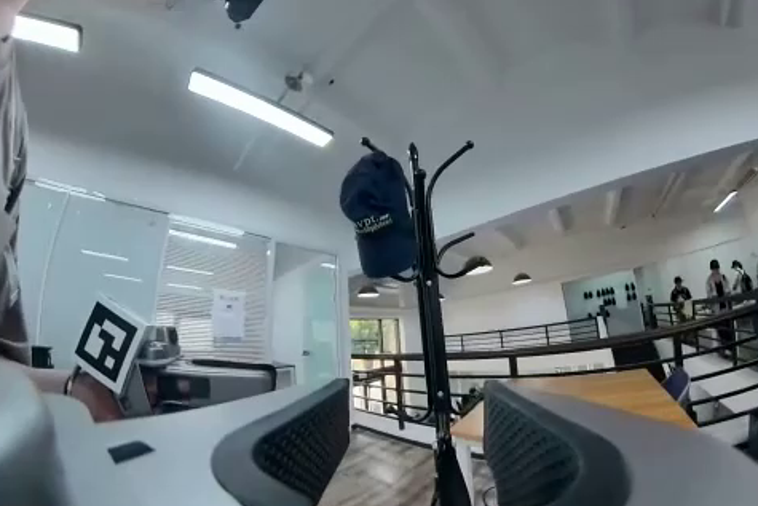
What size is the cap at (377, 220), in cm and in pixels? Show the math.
Physical size ≈ 24.5 cm
Endpoints: (365, 155), (388, 274)
Size in pixels = √((388 - 365)² + (274 - 155)²) = 121 px
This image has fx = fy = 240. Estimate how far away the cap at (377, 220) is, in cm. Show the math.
Depth = focal length × physical size / size in pixels = 240 × 24.5 / 121 = 48.6 cm
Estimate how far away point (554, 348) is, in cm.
171.0
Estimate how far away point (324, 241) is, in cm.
322.3
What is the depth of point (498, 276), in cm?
635.1
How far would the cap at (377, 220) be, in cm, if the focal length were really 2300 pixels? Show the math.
Depth = focal length × physical size / size in pixels = 2300 × 24.5 / 121 = 465.7 cm
